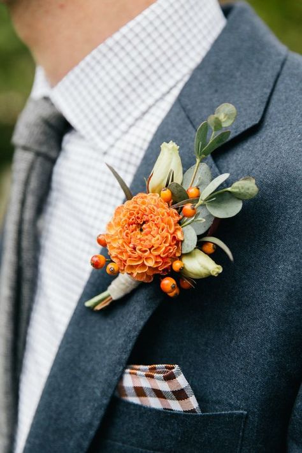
**Question:** Looking at this photo, what's the depth of pixel (x=14, y=389), in centimetres? Format: JSON
**Answer:** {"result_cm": 51.2}

**Question:** Looking at this photo, what's the depth of the orange dahlia flower at (x=144, y=236), in centimetres? Format: JSON
**Answer:** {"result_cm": 35.8}

**Question:** Looking at this photo, what's the depth of the cream colored bud at (x=165, y=167), in centimetres? Format: JSON
**Answer:** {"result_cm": 36.9}

**Question:** Looking at this photo, what's the depth of pixel (x=246, y=92), in centimetres? Format: JSON
**Answer:** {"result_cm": 41.9}

**Question:** Looking at this photo, what's the depth of the white ribbon stem wrap at (x=122, y=286), in centimetres? Format: JSON
**Answer:** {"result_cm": 40.1}

**Question:** Looking at this photo, what's the depth of the plaid pocket square at (x=157, y=388), in centimetres? Format: JSON
**Answer:** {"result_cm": 39.8}

